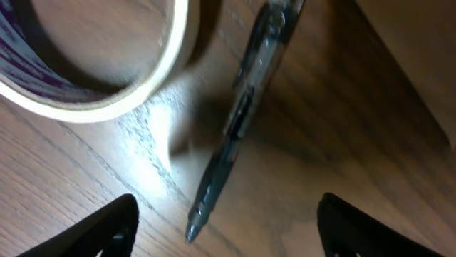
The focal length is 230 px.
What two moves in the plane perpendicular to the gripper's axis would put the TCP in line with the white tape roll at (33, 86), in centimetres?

7.7 to the left, 4.8 up

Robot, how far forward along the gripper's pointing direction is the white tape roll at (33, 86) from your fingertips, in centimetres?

1.8

